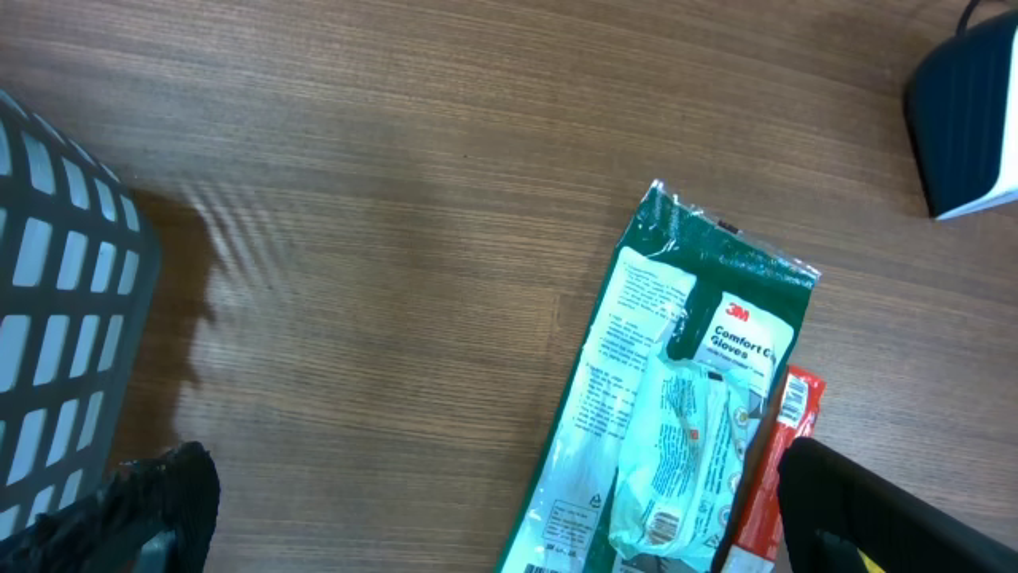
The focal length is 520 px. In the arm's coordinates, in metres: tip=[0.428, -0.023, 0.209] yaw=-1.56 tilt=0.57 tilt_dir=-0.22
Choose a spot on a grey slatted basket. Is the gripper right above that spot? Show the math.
Grey slatted basket: pixel (80, 244)
Where the gripper would land: (454, 379)
Offset right in the image ~ -0.154 m
Offset up in the image ~ 0.061 m
Image right, in the arm's axes = (cos(yaw), sin(yaw)) = (cos(-1.56), sin(-1.56)) = (0.011, -1.000)
Image up, in the arm's axes = (-sin(yaw), cos(yaw)) = (1.000, 0.011)
Move = offset right * image right + offset up * image up = -0.154 * (0.011, -1.000) + 0.061 * (1.000, 0.011) = (0.059, 0.155) m
New position = tip + move = (0.428, -0.023) + (0.059, 0.155) = (0.487, 0.132) m
Length of the move = sqrt(0.059**2 + 0.155**2) = 0.166 m
Lined up (within 0.02 m)? 0.166 >= 0.02, so no
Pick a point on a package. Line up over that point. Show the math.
Package: pixel (705, 287)
Where the gripper would land: (454, 379)
Offset right in the image ~ 0.157 m
Offset up in the image ~ 0.058 m
Image right, in the arm's axes = (cos(yaw), sin(yaw)) = (cos(-1.56), sin(-1.56)) = (0.011, -1.000)
Image up, in the arm's axes = (-sin(yaw), cos(yaw)) = (1.000, 0.011)
Move = offset right * image right + offset up * image up = 0.157 * (0.011, -1.000) + 0.058 * (1.000, 0.011) = (0.060, -0.156) m
New position = tip + move = (0.428, -0.023) + (0.060, -0.156) = (0.488, -0.179) m
Length of the move = sqrt(0.060**2 + (-0.156)**2) = 0.167 m
Lined up before the move (within 0.02 m)? 0.167 >= 0.02, so no
